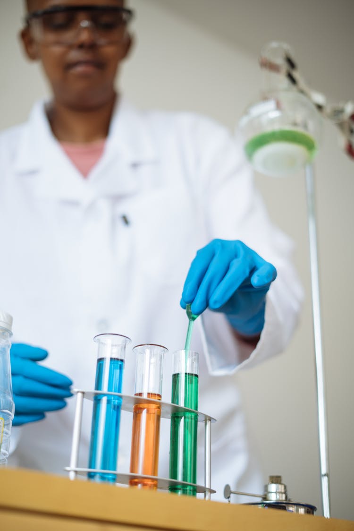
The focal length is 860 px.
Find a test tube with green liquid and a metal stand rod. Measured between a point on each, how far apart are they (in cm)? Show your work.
Test tube with green liquid: at (184, 421), depth ≈ 85.7 cm
Metal stand rod: at (318, 345), depth ≈ 116.2 cm
Gap across the image ≈ 19.0 cm
Depth gap = 116.2 − 85.7 = 30.5 cm
Total distance = √(gap across the image² + depth gap²) = √(19.0² + 30.5²) = 35.9 cm
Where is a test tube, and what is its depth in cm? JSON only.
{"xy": [106, 406], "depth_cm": 81.8}
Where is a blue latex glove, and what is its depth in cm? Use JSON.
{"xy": [229, 284], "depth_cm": 100.9}
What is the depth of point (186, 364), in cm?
88.2
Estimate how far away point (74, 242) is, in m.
1.431
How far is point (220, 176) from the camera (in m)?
1.567
